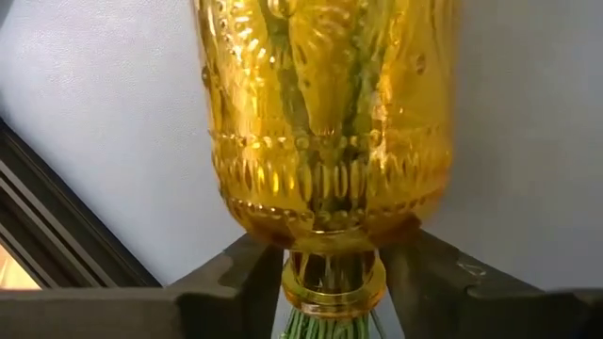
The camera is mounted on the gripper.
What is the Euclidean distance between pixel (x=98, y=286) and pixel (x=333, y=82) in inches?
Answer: 7.7
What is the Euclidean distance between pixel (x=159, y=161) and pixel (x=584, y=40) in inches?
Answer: 6.5
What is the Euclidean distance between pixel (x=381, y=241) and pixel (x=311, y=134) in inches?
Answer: 1.2
